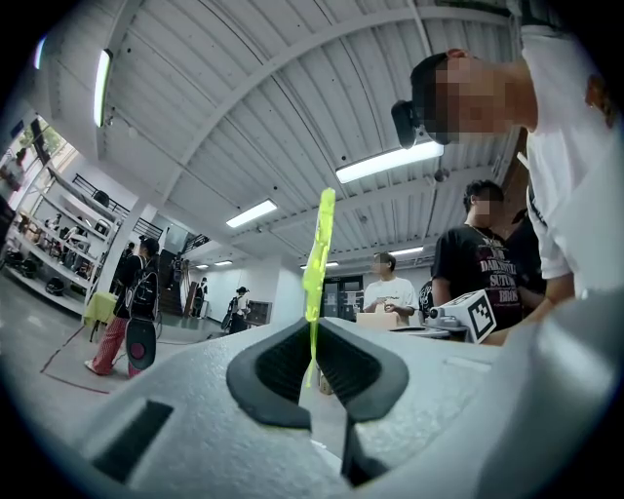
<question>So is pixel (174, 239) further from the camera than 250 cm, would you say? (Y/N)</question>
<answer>Y</answer>
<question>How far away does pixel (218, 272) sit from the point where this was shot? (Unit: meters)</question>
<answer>Roughly 5.387 m</answer>
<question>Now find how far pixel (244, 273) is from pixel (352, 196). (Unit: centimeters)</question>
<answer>Roughly 425.6 cm</answer>
